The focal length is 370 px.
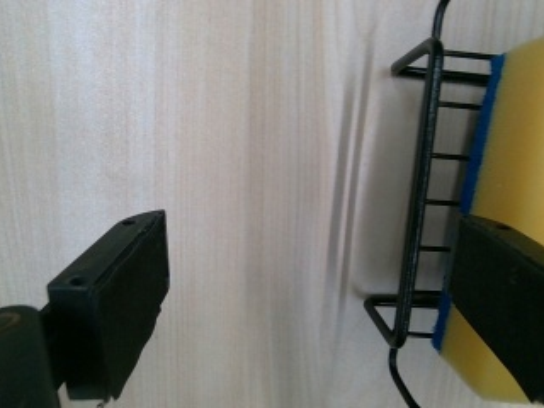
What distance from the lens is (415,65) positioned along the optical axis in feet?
0.523

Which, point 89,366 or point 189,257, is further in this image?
point 189,257

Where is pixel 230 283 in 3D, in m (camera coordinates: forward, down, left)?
(0.170, 0.036, 0.019)

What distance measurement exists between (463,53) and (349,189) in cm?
7.5

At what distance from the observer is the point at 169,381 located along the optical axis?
0.175 m

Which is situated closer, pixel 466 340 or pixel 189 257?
pixel 466 340

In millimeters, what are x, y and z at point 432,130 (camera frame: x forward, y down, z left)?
(122, -24, -53)

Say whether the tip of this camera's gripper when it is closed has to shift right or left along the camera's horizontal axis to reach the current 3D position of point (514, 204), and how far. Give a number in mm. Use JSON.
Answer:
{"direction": "right", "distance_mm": 63}

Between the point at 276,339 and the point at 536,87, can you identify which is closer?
the point at 536,87

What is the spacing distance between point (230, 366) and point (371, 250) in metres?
0.087

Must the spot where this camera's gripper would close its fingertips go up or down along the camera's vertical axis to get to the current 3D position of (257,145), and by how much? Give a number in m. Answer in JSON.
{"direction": "up", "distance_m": 0.034}

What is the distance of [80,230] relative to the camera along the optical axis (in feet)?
0.527

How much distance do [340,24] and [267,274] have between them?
113 millimetres

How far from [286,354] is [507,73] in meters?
0.146

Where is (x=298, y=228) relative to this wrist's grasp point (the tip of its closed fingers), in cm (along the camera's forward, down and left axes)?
(5.5, 0.3, -0.3)

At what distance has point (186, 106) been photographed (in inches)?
6.13

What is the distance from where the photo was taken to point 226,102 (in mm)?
157

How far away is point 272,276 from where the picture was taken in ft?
0.559

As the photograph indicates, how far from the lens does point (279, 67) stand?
15.6cm

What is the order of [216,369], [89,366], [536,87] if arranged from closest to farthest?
[89,366] → [536,87] → [216,369]

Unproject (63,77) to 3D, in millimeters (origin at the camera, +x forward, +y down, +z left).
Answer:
(150, -52, 86)

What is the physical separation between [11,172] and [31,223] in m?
0.023

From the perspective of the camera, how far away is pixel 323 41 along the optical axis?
0.510 feet

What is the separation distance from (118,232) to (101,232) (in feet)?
0.283

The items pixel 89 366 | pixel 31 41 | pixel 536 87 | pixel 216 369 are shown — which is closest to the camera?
pixel 89 366

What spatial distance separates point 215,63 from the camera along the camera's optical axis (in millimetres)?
154

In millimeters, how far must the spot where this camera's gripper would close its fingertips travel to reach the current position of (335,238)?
62
